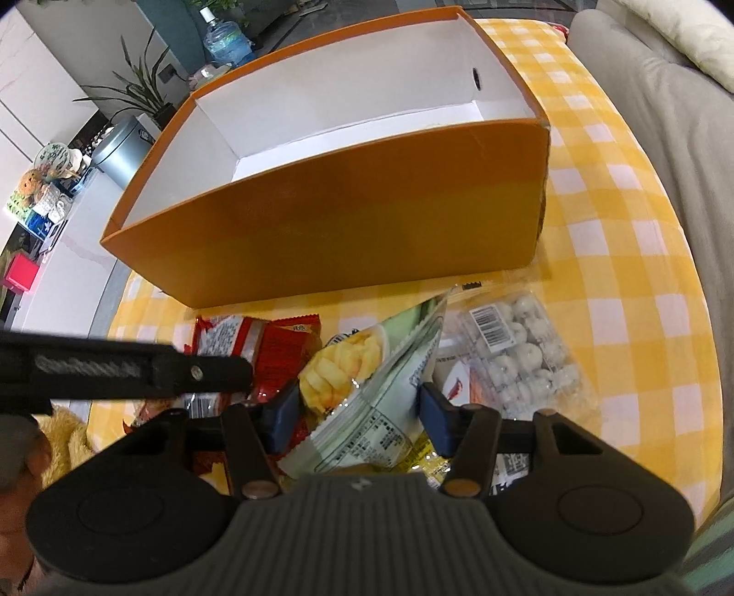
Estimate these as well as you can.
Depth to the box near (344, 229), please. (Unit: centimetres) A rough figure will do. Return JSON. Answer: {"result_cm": 19}
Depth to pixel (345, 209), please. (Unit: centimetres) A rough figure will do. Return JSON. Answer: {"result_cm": 17}
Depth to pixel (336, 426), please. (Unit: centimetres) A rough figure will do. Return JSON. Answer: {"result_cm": 11}
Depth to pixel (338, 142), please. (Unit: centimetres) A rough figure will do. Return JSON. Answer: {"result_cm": 33}
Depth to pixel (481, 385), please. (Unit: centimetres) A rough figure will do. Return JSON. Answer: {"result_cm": 17}
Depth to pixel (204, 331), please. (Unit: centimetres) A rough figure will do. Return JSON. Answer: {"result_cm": 21}
